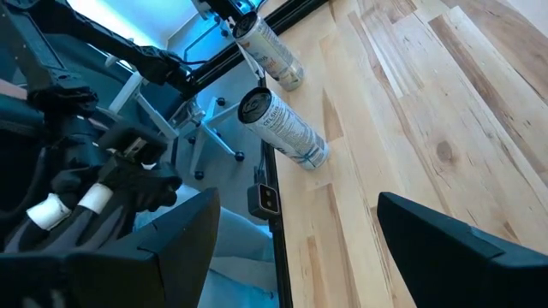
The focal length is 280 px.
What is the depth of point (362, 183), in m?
0.40
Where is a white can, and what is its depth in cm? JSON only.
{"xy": [267, 115], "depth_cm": 34.4}
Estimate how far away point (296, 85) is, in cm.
56.0
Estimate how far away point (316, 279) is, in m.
0.38
